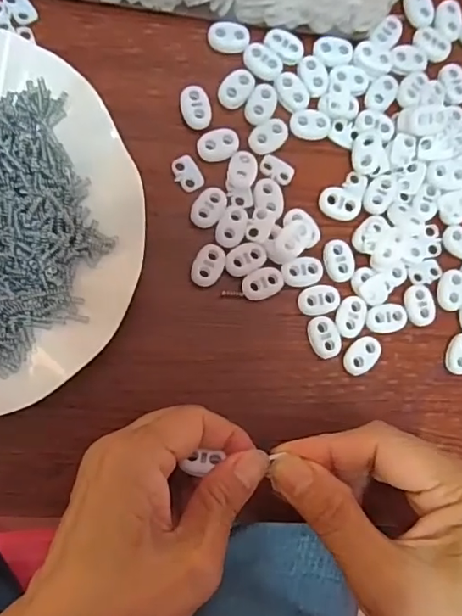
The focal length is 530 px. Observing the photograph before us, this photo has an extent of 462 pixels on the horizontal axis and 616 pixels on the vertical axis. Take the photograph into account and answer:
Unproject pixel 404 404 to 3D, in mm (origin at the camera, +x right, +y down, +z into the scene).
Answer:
(95, 55, 298)

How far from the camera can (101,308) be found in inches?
10.08

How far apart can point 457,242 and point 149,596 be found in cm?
25.1

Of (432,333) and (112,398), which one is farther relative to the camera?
(432,333)

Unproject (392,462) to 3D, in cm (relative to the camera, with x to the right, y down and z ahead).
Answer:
(6.4, 6.3, 21.2)

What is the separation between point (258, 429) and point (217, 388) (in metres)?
0.03

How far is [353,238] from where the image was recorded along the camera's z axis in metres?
0.31

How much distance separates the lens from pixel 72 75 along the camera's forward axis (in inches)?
10.86

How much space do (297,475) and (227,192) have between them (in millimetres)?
159

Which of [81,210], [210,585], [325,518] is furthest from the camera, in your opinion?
[81,210]

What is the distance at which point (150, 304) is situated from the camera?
0.930ft

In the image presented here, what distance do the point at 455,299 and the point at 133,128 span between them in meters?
0.20

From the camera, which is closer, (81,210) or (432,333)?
(81,210)

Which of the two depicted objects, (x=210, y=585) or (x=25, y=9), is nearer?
(x=210, y=585)

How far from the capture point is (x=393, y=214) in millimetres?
316

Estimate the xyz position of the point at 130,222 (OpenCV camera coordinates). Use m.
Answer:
(-0.050, -0.040, 0.267)

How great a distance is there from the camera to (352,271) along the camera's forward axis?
11.94 inches

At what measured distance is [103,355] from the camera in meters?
0.27

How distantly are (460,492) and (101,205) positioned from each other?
0.20m

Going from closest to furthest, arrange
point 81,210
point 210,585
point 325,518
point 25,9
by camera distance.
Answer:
point 210,585, point 325,518, point 81,210, point 25,9

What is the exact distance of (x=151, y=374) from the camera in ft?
0.91

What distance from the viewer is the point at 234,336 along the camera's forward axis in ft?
0.94

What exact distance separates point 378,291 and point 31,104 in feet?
0.66
